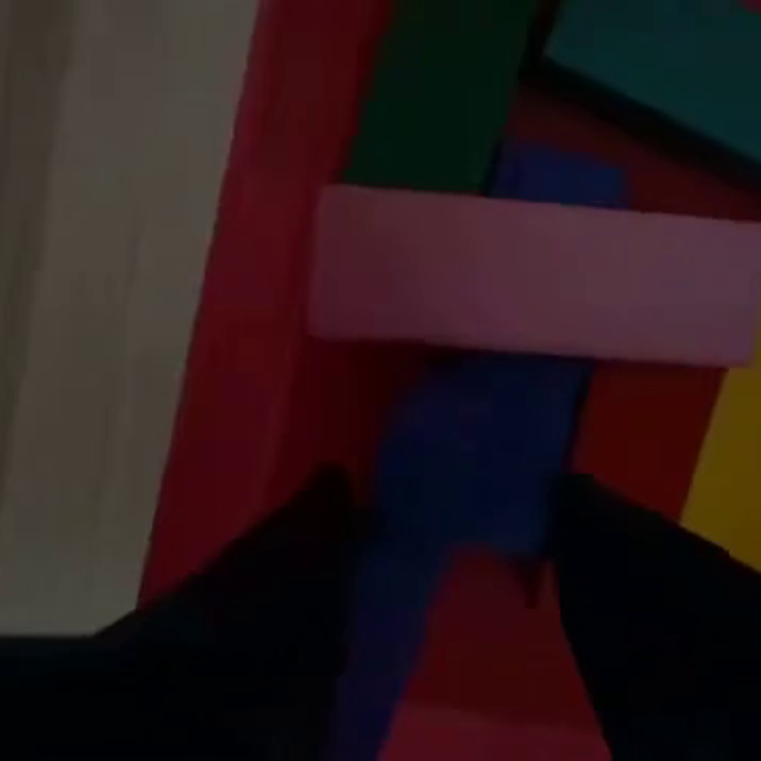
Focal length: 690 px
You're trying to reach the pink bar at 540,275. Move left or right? Right
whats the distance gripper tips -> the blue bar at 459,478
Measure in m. 0.004 m
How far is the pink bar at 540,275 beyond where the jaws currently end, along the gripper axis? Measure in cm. 1.0 cm
